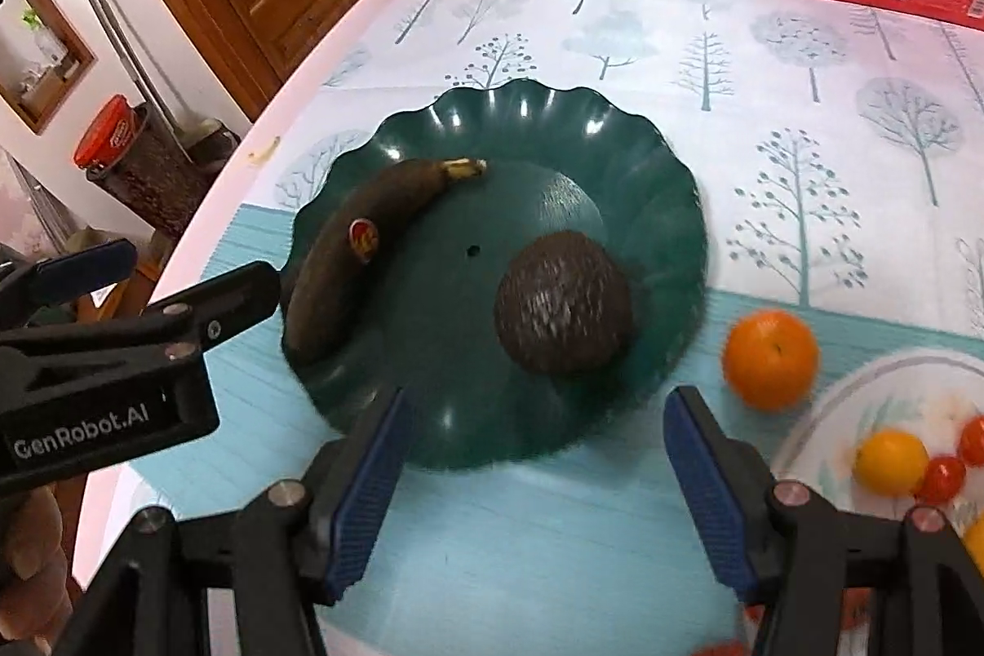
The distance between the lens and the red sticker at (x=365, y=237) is 268 mm.
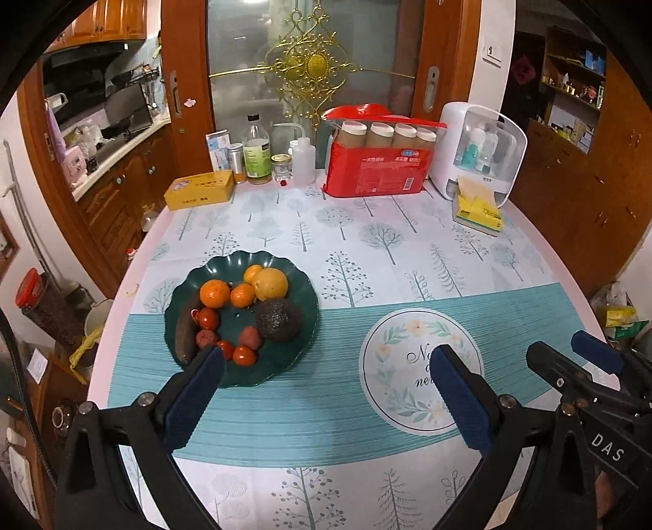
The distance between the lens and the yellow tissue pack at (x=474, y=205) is 530 mm.
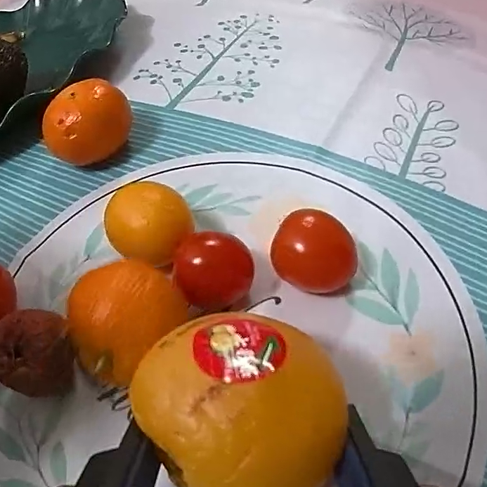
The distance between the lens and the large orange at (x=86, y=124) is 172 mm.
